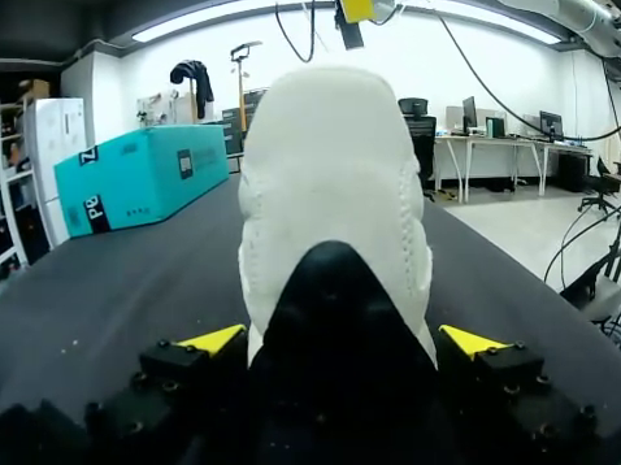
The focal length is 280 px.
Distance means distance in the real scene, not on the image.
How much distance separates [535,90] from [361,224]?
4.641m

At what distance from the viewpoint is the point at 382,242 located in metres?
0.071

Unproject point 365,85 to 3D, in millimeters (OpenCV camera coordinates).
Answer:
(15, -42, 69)

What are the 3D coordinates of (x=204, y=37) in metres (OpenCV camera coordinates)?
(-1.394, -2.417, 2.588)

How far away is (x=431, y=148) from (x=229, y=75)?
2.434 m

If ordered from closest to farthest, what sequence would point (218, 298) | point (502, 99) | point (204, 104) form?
point (218, 298) → point (204, 104) → point (502, 99)

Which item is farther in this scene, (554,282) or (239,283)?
(554,282)

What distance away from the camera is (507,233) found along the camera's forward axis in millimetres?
1899

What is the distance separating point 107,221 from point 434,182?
11.556ft

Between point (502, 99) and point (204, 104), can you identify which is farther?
point (502, 99)

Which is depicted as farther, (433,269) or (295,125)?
(433,269)

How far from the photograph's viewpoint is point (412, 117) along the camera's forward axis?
2151mm

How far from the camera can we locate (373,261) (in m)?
0.071

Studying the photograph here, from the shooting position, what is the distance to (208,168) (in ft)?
2.009

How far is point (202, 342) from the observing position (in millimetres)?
84

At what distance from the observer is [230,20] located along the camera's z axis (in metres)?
2.511

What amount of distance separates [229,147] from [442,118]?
2580 millimetres

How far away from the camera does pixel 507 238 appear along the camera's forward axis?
1.814 meters

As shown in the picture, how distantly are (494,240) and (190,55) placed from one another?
12.704ft

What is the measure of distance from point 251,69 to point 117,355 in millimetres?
3353

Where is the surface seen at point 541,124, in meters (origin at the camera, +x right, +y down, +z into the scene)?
(3.231, -1.593, 2.633)

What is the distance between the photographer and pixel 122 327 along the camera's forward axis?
154mm

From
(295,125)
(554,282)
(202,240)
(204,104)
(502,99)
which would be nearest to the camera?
(295,125)
